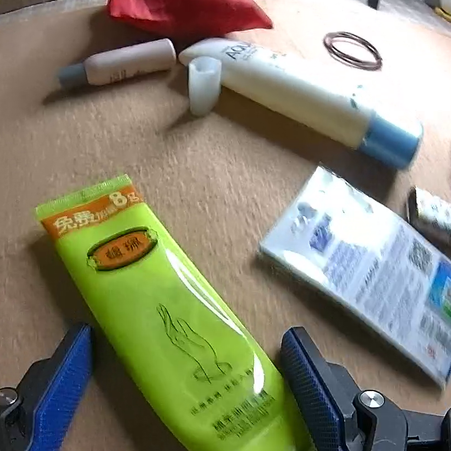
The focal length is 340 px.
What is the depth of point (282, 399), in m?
0.096
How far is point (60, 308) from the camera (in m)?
0.126
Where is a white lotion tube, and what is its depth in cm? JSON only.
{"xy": [303, 102], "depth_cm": 15.6}
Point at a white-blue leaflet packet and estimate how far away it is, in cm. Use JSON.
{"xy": [374, 267], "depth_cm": 12.7}
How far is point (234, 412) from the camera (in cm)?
9.3
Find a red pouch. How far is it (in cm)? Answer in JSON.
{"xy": [182, 3], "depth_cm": 17.4}
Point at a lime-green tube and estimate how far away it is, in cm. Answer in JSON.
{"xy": [171, 333], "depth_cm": 10.7}
